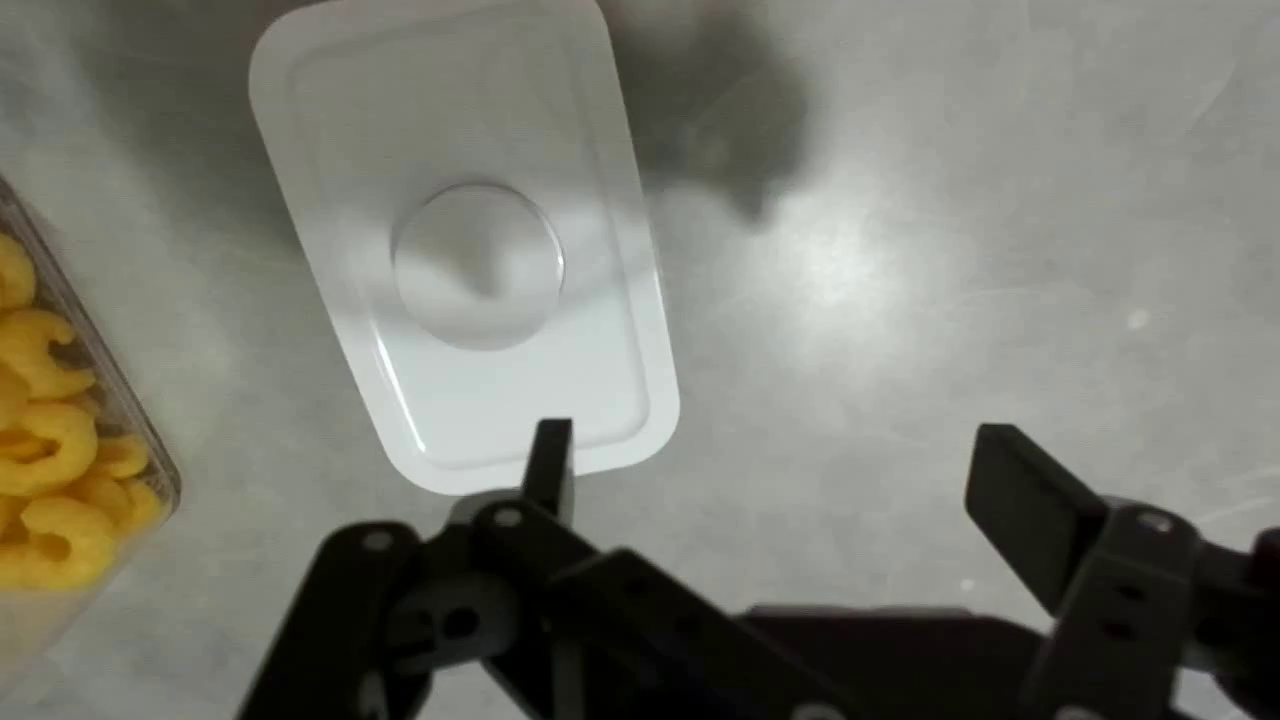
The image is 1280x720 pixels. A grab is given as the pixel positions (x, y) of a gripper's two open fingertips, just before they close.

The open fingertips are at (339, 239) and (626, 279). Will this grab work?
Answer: Yes

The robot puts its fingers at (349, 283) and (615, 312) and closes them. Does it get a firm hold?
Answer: Yes

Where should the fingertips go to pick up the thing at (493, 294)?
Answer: [[382, 193], [576, 333]]

